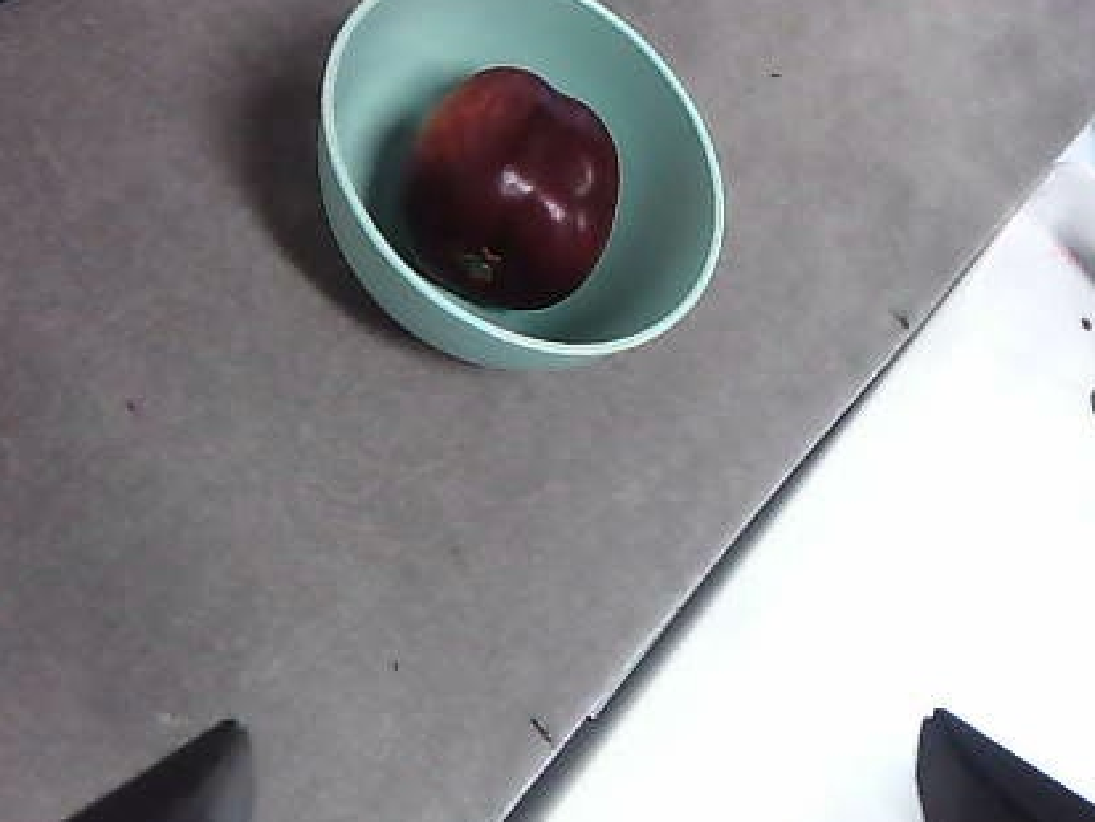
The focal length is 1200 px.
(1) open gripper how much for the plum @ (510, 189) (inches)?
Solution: I'd estimate 2.5 in.
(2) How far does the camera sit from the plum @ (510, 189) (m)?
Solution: 0.334 m.
